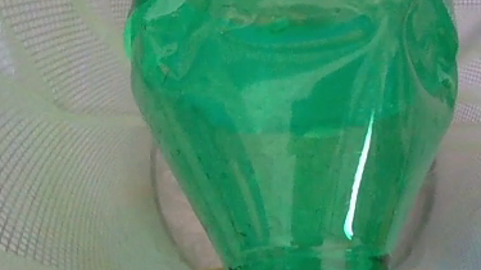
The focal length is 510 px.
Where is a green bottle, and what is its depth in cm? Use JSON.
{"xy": [293, 32], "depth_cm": 7.1}
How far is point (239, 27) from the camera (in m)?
0.07
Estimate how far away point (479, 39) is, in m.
0.30
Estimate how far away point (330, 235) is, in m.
0.07
